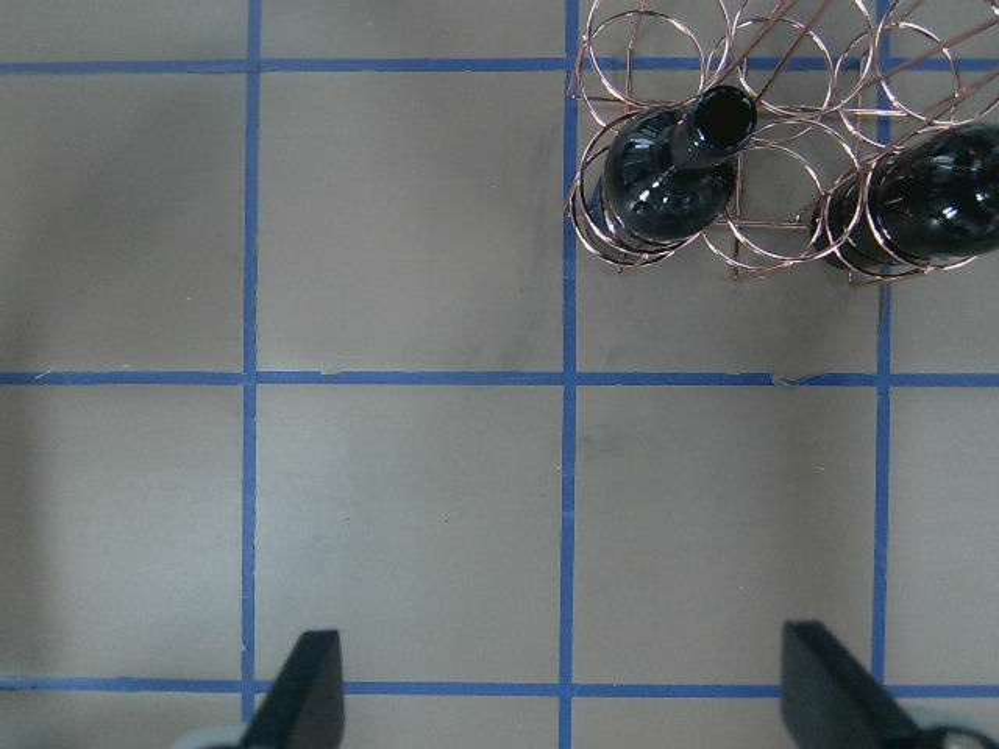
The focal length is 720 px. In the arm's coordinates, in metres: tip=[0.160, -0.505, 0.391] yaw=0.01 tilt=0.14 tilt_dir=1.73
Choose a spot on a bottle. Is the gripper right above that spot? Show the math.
Bottle: at (934, 191)
Going straight down, the gripper lands at: (532, 471)
Gap right in the image ≈ 0.218 m
Gap up in the image ≈ 0.163 m
Image right, in the arm's axes = (cos(yaw), sin(yaw)) = (cos(0.01), sin(0.01)) = (1.000, 0.010)
Image up, in the arm's axes = (-sin(yaw), cos(yaw)) = (-0.010, 1.000)
Move = gap right × image right + gap up × image up = 0.218 × (1.000, 0.010) + 0.163 × (-0.010, 1.000) = (0.216, 0.165) m
Target = tip + move = (0.160, -0.505) + (0.216, 0.165) = (0.376, -0.340) m
Distance to move = √(0.216² + 0.165²) = 0.272 m
Lined up (within 0.02 m)? 0.272 ≥ 0.02, so no
